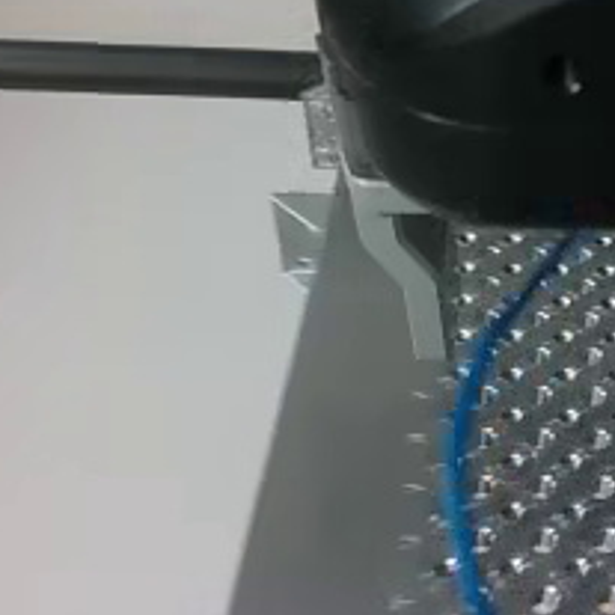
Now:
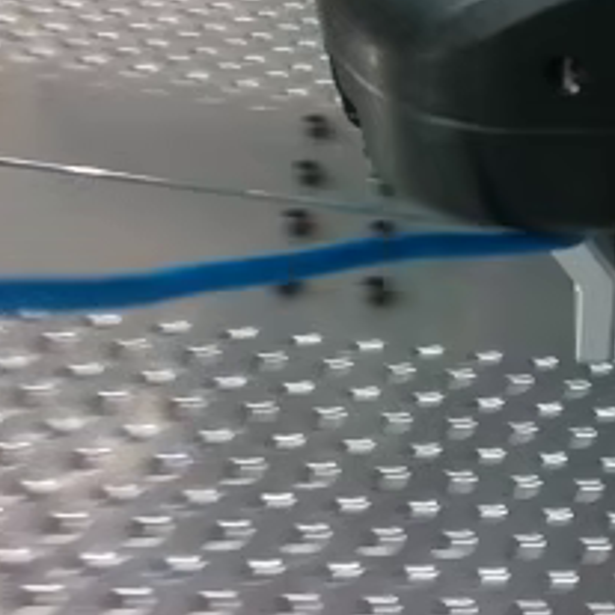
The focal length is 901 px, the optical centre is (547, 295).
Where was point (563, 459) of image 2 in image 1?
out of view
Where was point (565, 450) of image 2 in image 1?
out of view
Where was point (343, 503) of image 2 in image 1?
out of view
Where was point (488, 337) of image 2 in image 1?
out of view
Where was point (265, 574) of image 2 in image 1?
out of view
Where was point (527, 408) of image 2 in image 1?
out of view
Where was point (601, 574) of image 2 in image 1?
out of view
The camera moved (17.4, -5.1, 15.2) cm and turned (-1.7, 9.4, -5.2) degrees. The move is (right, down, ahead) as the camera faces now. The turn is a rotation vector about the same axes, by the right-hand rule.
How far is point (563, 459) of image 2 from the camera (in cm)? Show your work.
Same point in image 1: out of view, so can't triangulate
Depth: about 28.2 cm
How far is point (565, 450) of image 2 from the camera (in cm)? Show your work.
Same point in image 1: out of view, so can't triangulate
Depth: about 28.5 cm
